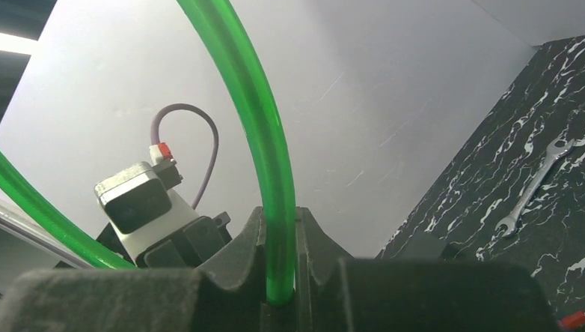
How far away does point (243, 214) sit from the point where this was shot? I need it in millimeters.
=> About 834 millimeters.
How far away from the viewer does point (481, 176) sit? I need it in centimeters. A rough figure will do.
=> About 63 centimeters.
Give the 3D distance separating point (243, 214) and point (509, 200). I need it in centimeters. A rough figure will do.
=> About 57 centimeters.
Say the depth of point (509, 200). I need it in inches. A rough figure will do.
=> About 21 inches.
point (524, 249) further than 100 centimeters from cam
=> No.
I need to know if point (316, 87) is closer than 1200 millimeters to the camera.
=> Yes.
